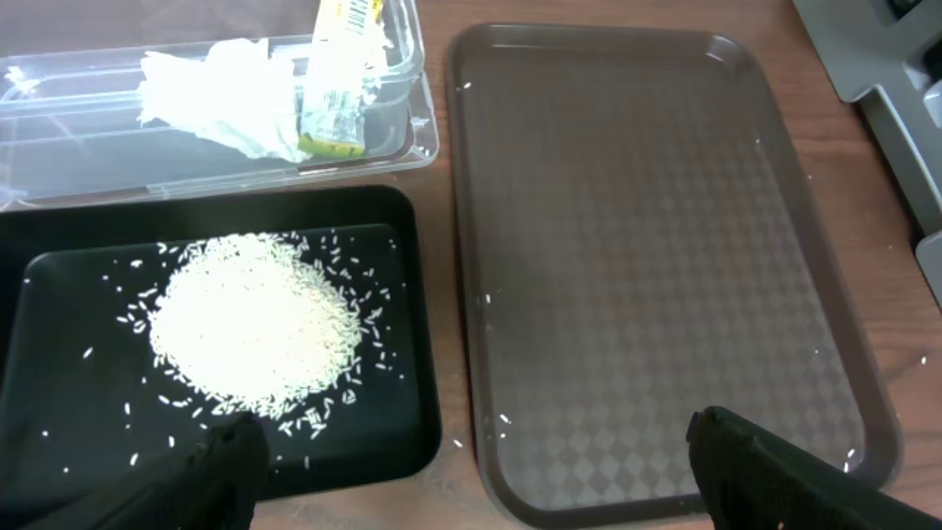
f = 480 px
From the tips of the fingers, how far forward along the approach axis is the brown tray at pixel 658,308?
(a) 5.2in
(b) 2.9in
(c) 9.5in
(c)
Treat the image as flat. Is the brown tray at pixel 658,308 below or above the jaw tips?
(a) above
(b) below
(a)
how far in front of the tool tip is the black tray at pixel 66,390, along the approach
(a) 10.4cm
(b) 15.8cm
(b)
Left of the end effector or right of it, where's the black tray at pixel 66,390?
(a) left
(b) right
(a)
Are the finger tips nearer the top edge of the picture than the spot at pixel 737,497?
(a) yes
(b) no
(a)
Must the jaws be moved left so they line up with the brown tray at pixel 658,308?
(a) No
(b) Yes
(a)
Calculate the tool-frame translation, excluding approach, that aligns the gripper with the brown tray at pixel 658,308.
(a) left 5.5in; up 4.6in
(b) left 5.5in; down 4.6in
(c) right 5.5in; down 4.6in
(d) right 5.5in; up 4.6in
(c)
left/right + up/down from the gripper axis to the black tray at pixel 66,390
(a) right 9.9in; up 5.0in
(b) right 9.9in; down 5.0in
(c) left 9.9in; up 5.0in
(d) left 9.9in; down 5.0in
(d)
